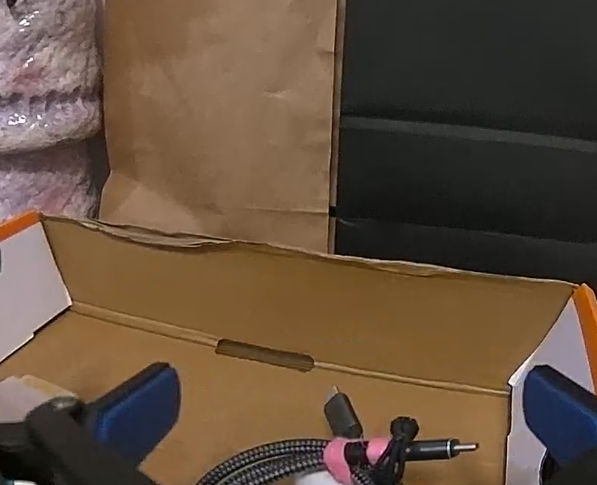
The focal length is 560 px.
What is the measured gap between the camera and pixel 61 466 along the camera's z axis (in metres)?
0.073

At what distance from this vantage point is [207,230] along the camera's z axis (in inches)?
16.38

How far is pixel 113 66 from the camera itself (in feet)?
1.420

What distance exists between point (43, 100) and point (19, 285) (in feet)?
0.526

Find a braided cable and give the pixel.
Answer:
(270, 469)

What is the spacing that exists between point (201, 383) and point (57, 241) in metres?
0.139

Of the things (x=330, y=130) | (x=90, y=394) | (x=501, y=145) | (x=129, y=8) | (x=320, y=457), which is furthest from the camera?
(x=129, y=8)

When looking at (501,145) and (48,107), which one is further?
(48,107)

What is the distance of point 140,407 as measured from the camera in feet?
0.368

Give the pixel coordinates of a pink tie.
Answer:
[338, 456]

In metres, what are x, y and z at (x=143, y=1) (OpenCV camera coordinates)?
(-0.127, -0.190, 0.404)

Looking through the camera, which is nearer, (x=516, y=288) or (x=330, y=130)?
(x=516, y=288)

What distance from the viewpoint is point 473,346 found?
27.1cm

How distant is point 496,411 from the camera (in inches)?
10.30

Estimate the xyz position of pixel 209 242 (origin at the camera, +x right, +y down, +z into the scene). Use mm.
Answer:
(-48, 0, 301)

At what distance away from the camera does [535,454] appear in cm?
20.0

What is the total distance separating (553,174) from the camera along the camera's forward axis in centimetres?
30.1

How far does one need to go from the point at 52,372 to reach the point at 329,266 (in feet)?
0.562

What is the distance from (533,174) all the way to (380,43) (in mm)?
119
